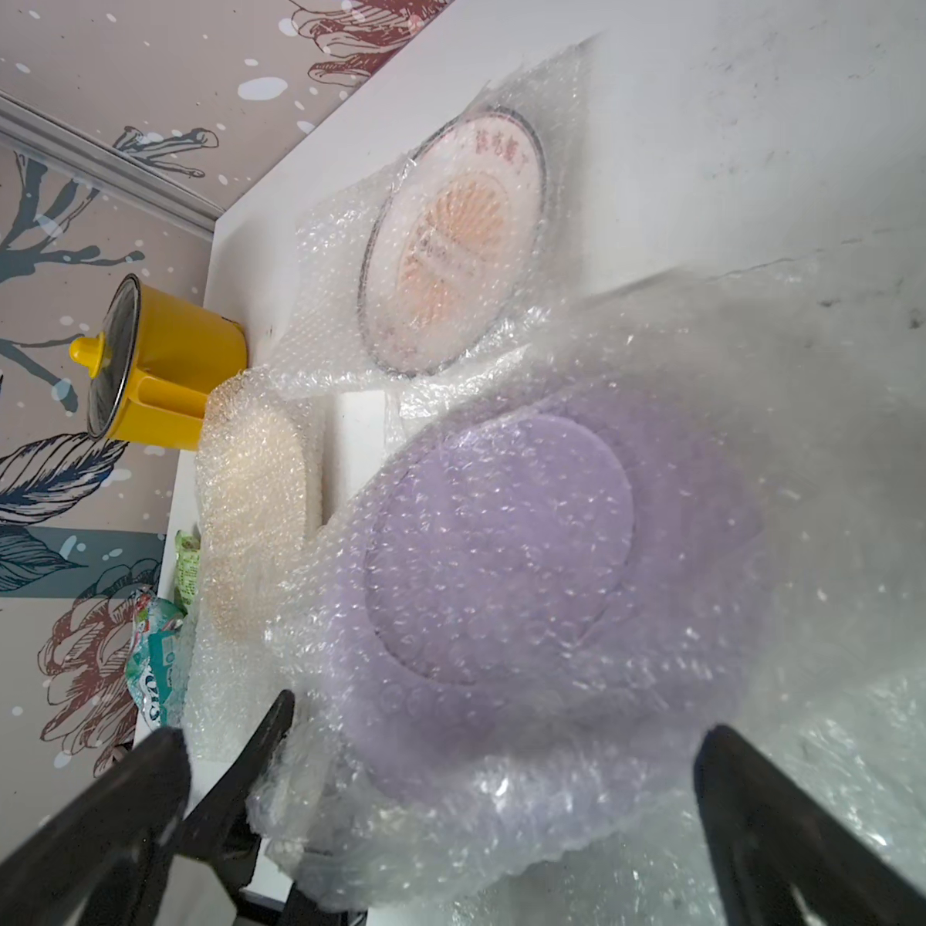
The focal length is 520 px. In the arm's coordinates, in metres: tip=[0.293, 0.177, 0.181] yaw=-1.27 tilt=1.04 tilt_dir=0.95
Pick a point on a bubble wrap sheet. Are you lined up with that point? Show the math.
Bubble wrap sheet: at (438, 252)
Spot straight below the gripper: (745, 690)
Gap right in the image ≈ -0.156 m
Gap up in the image ≈ 0.263 m
Image right, in the arm's axes = (cos(yaw), sin(yaw)) = (cos(-1.27), sin(-1.27)) = (0.296, -0.955)
Image up, in the arm's axes = (-sin(yaw), cos(yaw)) = (0.955, 0.296)
Move = gap right × image right + gap up × image up = -0.156 × (0.296, -0.955) + 0.263 × (0.955, 0.296) = (0.205, 0.227) m
New position = tip + move = (0.293, 0.177) + (0.205, 0.227) = (0.498, 0.404) m
Length of the move = √(0.205² + 0.227²) = 0.306 m
Lined up (within 0.02 m)? 0.306 ≥ 0.02, so no
